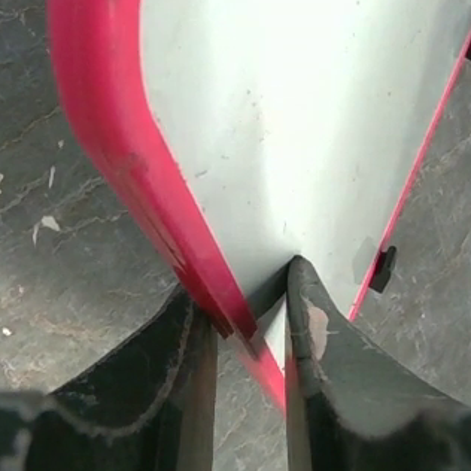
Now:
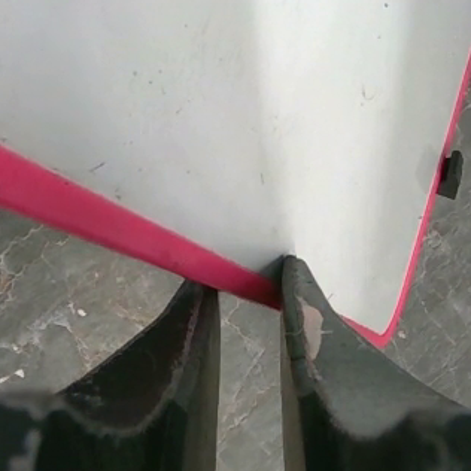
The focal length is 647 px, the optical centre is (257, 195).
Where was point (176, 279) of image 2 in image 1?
[106, 288]
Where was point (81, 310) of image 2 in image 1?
[5, 329]
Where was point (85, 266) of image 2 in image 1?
[8, 281]
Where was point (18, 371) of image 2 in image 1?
out of view
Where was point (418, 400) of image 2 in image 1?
on the gripper
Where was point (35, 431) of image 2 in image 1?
on the gripper
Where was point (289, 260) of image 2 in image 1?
on the gripper
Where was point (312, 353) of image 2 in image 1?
on the gripper
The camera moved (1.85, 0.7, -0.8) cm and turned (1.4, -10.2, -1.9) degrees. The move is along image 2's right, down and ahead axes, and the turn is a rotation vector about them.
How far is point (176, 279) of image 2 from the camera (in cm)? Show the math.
Match in image 1: (106, 288)
Lens distortion: small
With the camera's turn undone = (106, 288) rotated by (-1.4, 10.2, 1.9) degrees = (220, 299)
Disparity in x = 220 - 176 = 44 px
Pixels from centre = 220 - 257 = -37 px
Depth = (focal length * move right - pixels from centre * move ahead) / disparity = (647 * 1.85 - (-37) * (-0.8)) / 44 = (1196.95 - 29.6) / 44 = 1167.35 / 44 = 26.5 cm
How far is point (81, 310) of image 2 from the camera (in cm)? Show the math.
Match in image 1: (5, 329)
Lens distortion: small
With the camera's turn undone = (5, 329) rotated by (-1.4, 10.2, 1.9) degrees = (125, 332)
Disparity in x = 125 - 81 = 44 px
Pixels from centre = 125 - 257 = -132 px
Depth = (focal length * move right - pixels from centre * move ahead) / disparity = (647 * 1.85 - (-132) * (-0.8)) / 44 = (1196.95 - 105.6) / 44 = 1091.35 / 44 = 24.8 cm
